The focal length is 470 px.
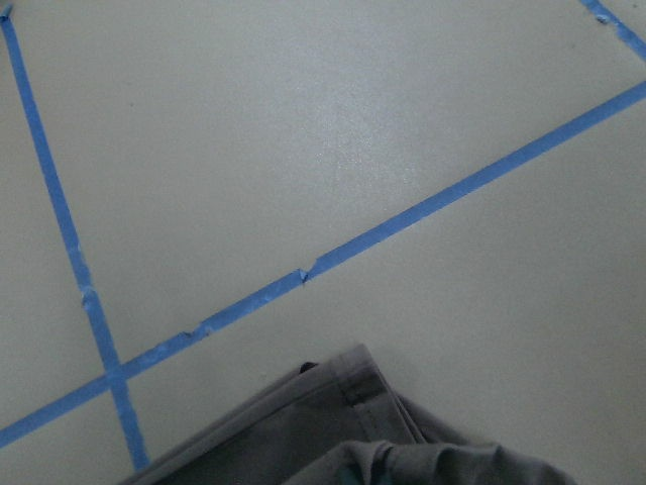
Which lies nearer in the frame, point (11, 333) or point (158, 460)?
point (158, 460)

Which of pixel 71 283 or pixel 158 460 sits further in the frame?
pixel 71 283

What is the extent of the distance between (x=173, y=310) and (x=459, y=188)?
0.192 metres

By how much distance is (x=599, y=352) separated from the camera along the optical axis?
24.6 centimetres

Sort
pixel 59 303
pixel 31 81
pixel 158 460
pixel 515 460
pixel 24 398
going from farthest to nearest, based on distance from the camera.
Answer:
pixel 31 81, pixel 59 303, pixel 24 398, pixel 158 460, pixel 515 460

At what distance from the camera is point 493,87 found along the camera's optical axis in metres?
0.316

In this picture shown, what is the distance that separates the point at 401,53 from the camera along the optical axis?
33.8cm

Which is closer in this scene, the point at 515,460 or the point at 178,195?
the point at 515,460

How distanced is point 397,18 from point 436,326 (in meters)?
0.233

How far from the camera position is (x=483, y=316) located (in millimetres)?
260

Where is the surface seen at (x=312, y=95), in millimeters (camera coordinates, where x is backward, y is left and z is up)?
(-334, 9, 104)

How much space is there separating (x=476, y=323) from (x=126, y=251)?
0.223 metres

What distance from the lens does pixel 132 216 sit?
31.6cm

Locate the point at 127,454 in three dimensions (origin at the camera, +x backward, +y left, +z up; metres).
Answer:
(-0.257, 0.109, -0.118)

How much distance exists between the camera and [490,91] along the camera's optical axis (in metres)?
0.315

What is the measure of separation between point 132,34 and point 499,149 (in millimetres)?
303

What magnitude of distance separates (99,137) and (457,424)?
310 millimetres

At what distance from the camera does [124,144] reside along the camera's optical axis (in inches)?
13.40

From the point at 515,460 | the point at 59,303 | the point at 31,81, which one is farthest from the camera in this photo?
the point at 31,81

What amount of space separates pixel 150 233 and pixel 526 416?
0.813 ft

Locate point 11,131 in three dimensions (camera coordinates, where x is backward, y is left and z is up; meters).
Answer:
(-0.360, 0.242, 0.084)

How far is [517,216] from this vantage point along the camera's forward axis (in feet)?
0.915

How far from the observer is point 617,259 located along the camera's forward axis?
26.2 centimetres
